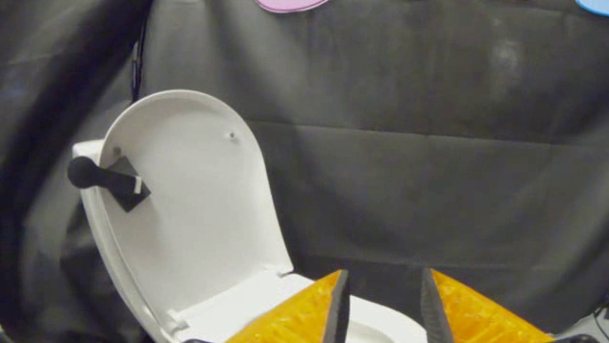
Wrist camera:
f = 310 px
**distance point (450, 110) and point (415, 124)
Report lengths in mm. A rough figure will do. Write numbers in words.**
eighty-nine millimetres

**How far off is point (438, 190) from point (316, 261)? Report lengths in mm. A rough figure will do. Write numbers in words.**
four hundred twenty-eight millimetres

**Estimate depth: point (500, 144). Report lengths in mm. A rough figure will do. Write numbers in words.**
six hundred twenty millimetres

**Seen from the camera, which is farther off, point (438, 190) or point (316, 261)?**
point (316, 261)

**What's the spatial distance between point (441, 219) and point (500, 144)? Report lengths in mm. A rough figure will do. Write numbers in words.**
two hundred sixty-one millimetres

